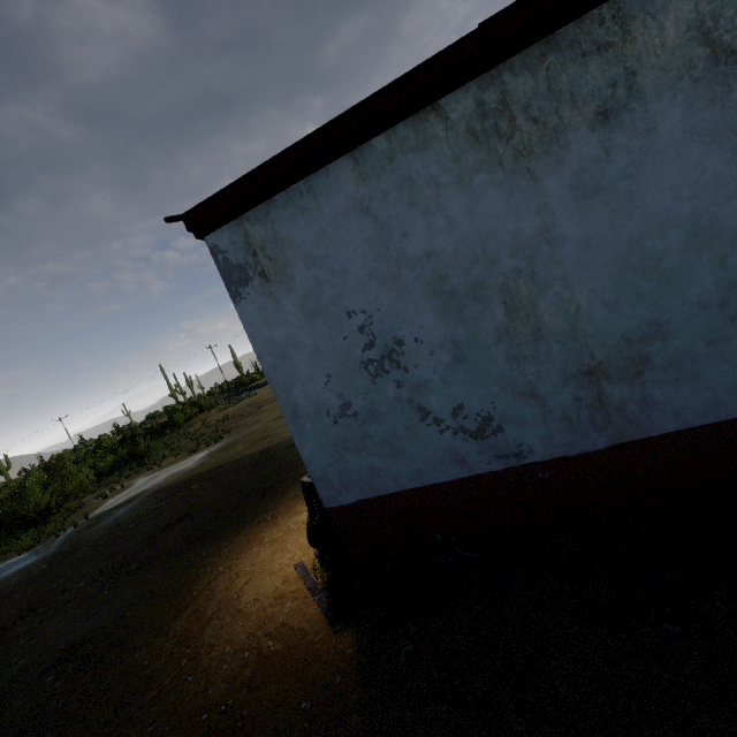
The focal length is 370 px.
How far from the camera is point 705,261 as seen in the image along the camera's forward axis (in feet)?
8.86

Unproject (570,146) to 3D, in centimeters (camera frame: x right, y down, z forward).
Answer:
(151, -166, 275)

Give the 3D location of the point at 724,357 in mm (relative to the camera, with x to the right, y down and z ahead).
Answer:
(2716, -83, 2809)

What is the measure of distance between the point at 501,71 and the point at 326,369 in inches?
111

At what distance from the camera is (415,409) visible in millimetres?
3586

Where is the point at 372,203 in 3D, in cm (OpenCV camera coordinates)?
(4, -145, 323)

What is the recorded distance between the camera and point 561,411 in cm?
322

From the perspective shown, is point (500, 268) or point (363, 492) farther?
point (363, 492)

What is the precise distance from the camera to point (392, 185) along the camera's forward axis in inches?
124

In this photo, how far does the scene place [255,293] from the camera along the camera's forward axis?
3.75 m

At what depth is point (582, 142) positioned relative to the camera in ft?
8.95

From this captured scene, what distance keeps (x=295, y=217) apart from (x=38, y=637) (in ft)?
27.3

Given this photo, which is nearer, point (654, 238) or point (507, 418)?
point (654, 238)

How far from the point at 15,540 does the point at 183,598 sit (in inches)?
651

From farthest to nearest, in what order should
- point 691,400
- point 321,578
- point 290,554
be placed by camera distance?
point 290,554, point 321,578, point 691,400

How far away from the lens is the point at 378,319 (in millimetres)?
3471

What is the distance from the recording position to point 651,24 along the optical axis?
2.47 m

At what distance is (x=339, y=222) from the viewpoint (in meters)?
3.35

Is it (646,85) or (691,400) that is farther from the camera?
(691,400)

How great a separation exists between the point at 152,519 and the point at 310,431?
369 inches

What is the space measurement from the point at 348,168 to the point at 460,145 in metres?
0.95

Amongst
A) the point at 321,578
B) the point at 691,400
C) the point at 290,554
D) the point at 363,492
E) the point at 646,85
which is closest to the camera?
the point at 646,85

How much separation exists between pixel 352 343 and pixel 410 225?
1.20 meters
